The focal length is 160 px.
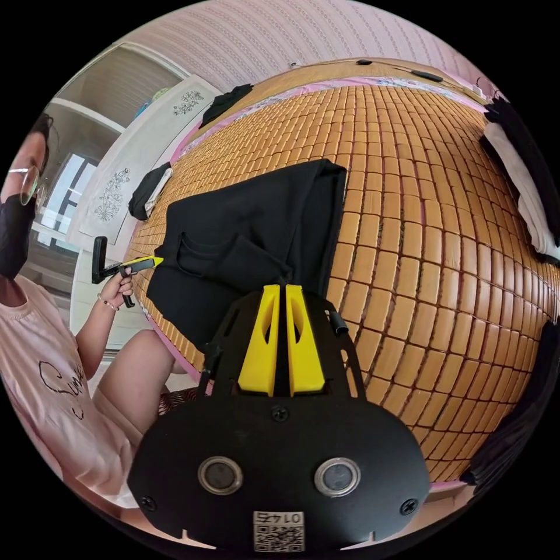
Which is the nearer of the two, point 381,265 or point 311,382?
point 311,382

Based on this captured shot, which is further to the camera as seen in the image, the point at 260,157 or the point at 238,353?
the point at 260,157

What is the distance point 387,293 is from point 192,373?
329mm

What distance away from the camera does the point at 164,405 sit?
33.9cm

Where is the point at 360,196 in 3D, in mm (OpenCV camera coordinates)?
(101, -114, 175)

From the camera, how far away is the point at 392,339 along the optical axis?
13.1 centimetres

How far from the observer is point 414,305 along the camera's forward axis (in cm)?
12.6

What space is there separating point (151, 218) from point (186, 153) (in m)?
0.498

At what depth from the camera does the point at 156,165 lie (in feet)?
2.838

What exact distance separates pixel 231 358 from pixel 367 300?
0.138m

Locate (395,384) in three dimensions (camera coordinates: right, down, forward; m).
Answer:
(0.111, 0.094, 0.118)

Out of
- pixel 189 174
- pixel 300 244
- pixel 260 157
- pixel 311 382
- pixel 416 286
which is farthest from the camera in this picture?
pixel 189 174

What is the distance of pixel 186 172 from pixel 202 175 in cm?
21.2

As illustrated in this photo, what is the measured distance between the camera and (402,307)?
13.2cm

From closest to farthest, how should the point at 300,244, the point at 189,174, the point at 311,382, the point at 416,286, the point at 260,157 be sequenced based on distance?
the point at 311,382 → the point at 416,286 → the point at 300,244 → the point at 260,157 → the point at 189,174

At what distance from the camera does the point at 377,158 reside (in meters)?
0.174

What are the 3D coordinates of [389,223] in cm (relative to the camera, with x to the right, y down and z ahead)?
(12.2, -7.0, 15.2)

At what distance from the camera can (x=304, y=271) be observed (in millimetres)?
182

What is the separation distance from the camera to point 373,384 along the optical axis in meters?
0.129

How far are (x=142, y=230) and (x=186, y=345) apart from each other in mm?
859

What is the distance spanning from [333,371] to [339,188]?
0.209 metres

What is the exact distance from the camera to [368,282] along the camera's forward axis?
153 millimetres

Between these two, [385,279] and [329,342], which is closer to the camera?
[329,342]
